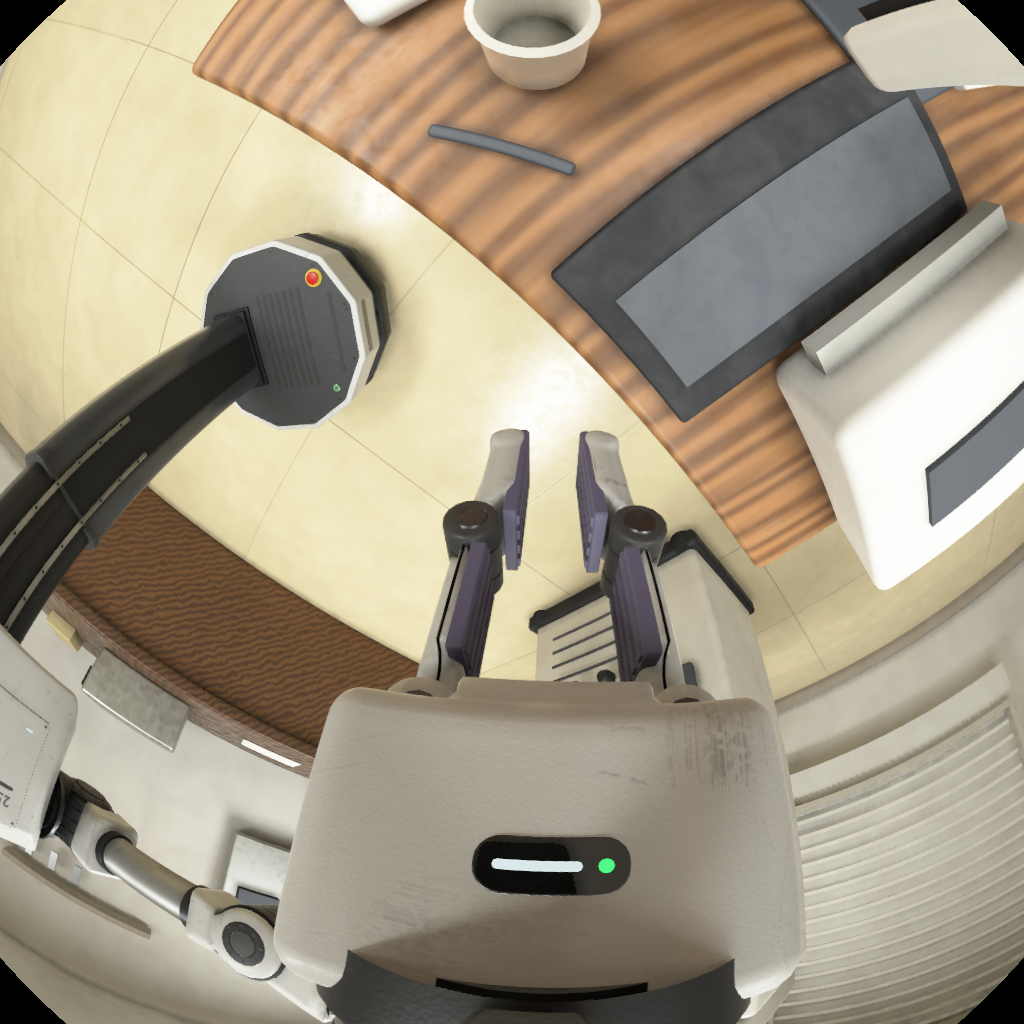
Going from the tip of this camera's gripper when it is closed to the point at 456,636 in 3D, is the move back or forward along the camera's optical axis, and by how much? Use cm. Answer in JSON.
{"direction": "back", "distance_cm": 5.7}

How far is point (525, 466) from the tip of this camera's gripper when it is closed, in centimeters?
1.4

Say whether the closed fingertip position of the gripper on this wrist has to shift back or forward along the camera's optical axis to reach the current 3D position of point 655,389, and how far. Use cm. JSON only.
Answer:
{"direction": "forward", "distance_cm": 26.8}

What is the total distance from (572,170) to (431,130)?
134 millimetres

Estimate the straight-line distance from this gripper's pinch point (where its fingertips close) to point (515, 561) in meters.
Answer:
0.032

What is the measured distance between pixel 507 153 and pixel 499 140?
0.049ft

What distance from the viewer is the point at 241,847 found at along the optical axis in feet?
5.370

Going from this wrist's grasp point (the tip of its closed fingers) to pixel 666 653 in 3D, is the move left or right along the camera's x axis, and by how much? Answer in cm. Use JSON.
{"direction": "right", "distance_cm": 1.8}

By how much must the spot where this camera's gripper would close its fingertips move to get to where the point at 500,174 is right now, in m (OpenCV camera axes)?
(-0.024, -0.299, 0.150)

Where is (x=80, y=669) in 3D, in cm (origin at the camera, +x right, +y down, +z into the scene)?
(-297.0, 108.4, 152.1)

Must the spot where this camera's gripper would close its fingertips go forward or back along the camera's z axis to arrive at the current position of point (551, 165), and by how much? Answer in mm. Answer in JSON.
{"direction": "forward", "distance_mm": 133}

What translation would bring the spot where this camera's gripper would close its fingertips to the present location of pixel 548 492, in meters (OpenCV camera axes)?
(0.119, -0.061, 1.350)

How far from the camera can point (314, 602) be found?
2.141 metres

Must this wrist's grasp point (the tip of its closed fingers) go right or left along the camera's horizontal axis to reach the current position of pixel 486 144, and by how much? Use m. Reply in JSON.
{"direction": "left", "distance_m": 0.036}

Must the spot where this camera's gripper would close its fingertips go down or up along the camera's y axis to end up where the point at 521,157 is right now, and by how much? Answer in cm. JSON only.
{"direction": "up", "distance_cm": 30.4}

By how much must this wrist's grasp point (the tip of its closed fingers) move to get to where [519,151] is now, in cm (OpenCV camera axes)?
(-0.7, -30.7, 12.6)

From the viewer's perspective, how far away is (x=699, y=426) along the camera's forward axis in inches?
17.36

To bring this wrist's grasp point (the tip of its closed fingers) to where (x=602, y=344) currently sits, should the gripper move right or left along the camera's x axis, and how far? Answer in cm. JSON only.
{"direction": "right", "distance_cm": 8.0}

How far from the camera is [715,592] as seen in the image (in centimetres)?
142.5
